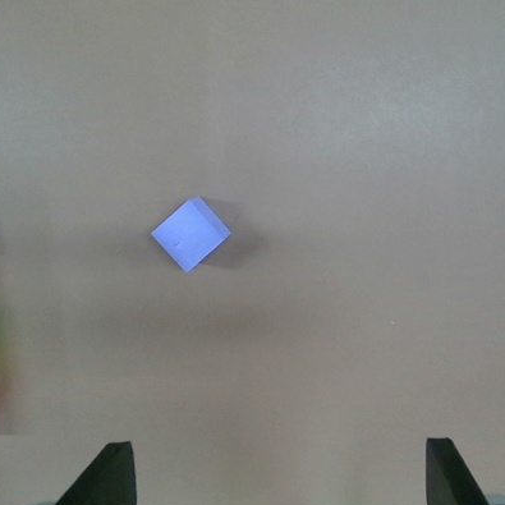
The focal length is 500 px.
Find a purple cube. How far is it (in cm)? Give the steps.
Pixel: (192, 230)
Edges: (169, 252), (214, 212)
Span in pixels = √((214 − 169)² + (252 − 212)²) = 60 px
Actual span ≈ 7.0 cm
Distance = focal length × actual span / span in pixels = 500 × 7.0 / 60 = 58.3 cm
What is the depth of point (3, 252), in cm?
62.1
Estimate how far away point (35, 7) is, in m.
0.563
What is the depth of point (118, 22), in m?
0.568
